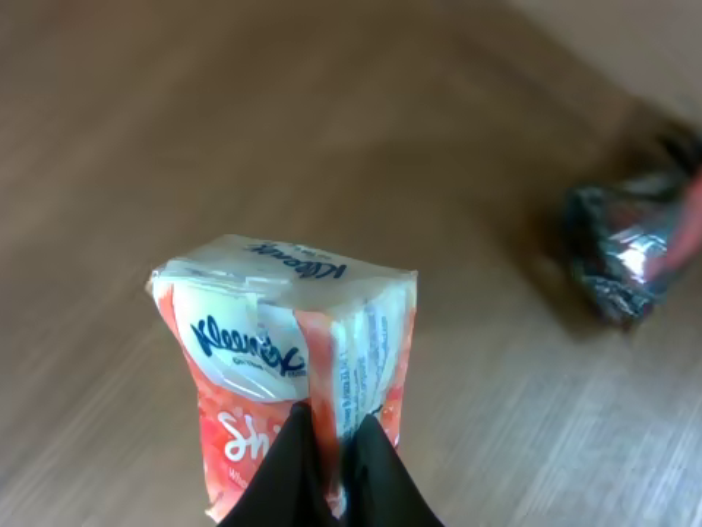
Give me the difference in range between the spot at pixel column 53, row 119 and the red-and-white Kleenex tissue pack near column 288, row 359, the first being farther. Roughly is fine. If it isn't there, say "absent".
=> about 117 millimetres
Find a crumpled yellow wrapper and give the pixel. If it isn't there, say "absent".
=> absent
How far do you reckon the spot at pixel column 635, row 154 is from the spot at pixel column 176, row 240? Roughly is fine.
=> about 244 millimetres
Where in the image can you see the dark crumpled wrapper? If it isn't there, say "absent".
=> column 632, row 251
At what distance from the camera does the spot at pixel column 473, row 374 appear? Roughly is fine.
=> about 215 millimetres
